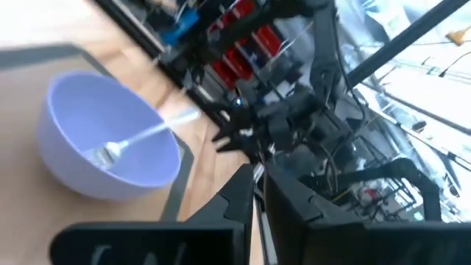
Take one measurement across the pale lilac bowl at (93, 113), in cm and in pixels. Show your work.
Physical size ≈ 14.2 cm
Edges: (38, 121), (179, 157)
Apparent size = √((179 − 38)² + (157 − 121)²) = 146 px
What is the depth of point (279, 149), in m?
0.401
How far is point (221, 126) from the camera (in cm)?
74.5
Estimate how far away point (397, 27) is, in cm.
320.5
